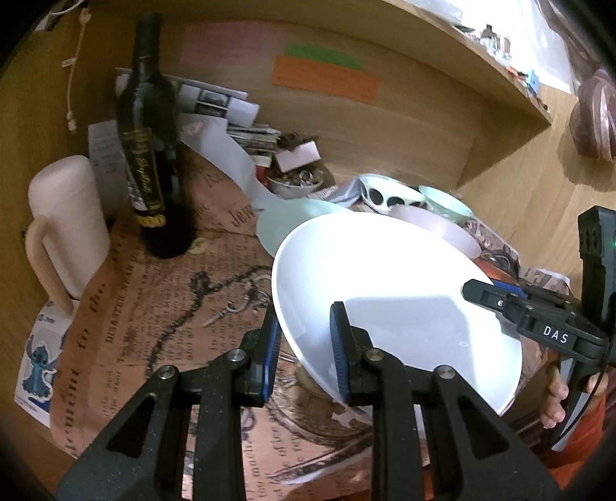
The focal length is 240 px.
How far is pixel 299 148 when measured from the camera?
0.37 metres

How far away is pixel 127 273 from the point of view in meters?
0.23

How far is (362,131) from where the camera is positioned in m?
0.43

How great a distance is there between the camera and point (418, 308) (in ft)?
0.53

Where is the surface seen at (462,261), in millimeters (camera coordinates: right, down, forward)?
(147, 12, 189)

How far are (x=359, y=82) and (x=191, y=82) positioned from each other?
30.6 centimetres

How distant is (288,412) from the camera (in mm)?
145

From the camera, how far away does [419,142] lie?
0.46 metres

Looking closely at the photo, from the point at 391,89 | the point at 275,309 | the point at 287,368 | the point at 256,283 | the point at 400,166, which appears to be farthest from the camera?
the point at 400,166

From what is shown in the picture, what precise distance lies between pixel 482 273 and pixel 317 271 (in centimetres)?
16.0

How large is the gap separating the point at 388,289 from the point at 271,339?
112mm

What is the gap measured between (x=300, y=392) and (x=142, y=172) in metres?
0.25

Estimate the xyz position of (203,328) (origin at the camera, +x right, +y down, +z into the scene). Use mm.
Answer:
(-93, 71, 190)

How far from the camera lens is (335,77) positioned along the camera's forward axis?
0.35 metres

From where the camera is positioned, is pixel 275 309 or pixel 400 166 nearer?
pixel 275 309

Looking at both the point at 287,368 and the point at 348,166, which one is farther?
the point at 348,166

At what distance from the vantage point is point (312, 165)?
1.373 feet

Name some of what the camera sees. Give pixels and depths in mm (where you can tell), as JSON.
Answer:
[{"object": "cream jug", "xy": [66, 224]}, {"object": "printed cloth", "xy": [154, 308], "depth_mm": 195}, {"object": "large white plate", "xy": [397, 305], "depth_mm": 163}, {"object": "dark wine bottle", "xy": [148, 139], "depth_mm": 171}]
